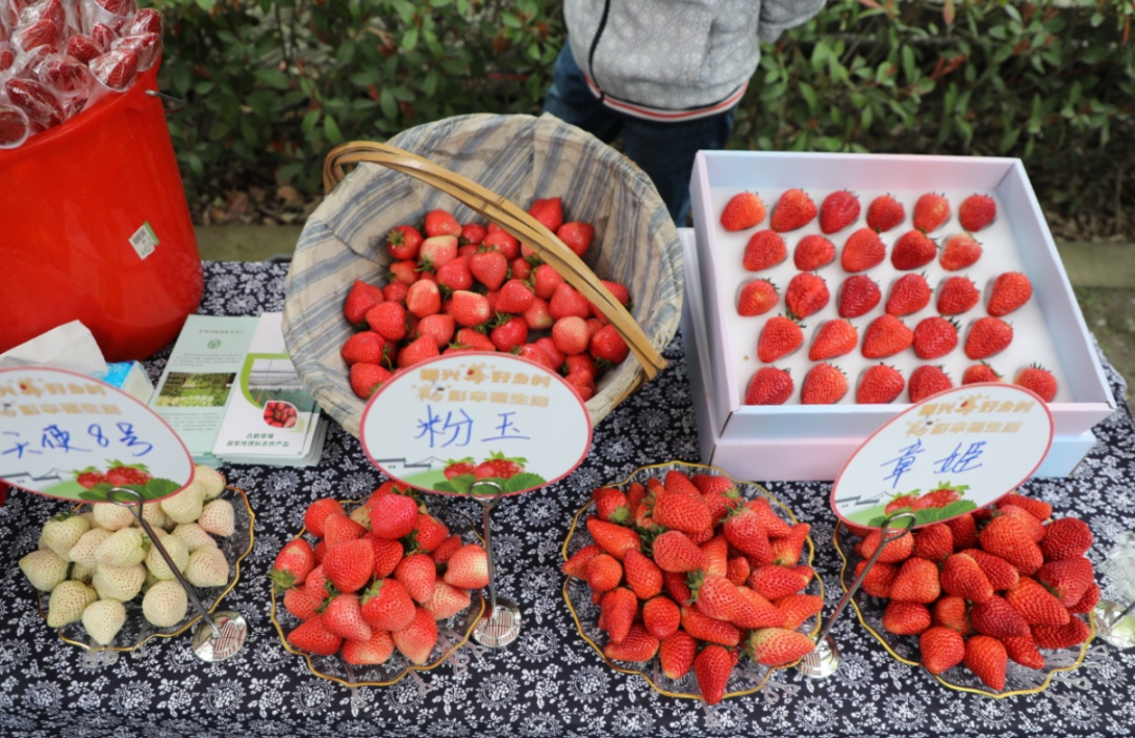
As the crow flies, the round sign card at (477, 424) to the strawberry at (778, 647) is 33.8 cm.
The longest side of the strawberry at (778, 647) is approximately 6.2 cm.
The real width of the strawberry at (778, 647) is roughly 3.3 cm.
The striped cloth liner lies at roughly 124.1 cm from the camera.
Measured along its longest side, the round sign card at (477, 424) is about 18.2 cm.
